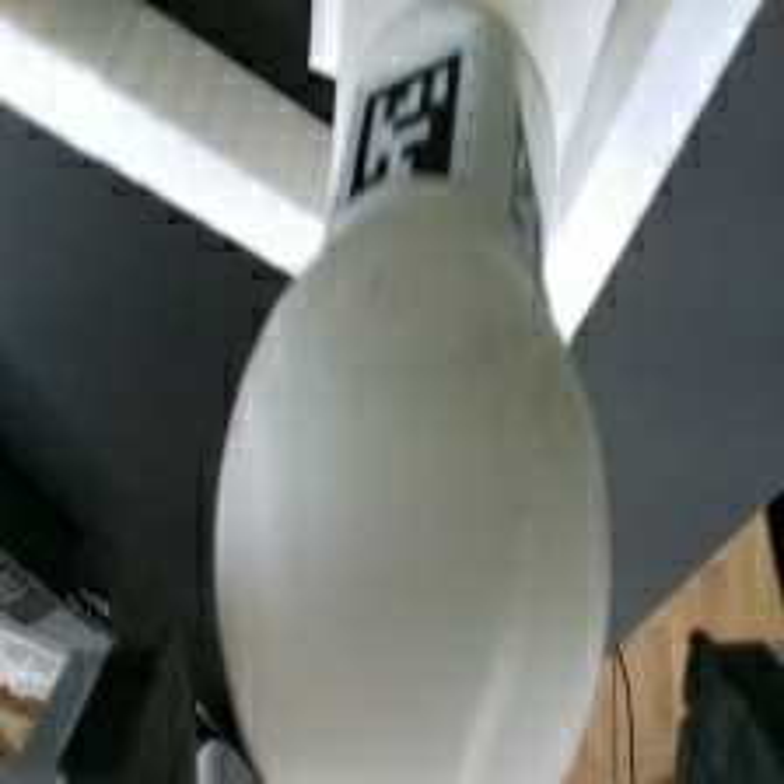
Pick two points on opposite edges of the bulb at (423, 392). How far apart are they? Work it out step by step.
True span ≈ 4.7 cm
Endpoints: (239, 392), (582, 392)
Apparent span = 582 − 239 = 343 px
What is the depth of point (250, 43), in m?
0.202
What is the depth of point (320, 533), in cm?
6.8
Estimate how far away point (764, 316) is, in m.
0.231
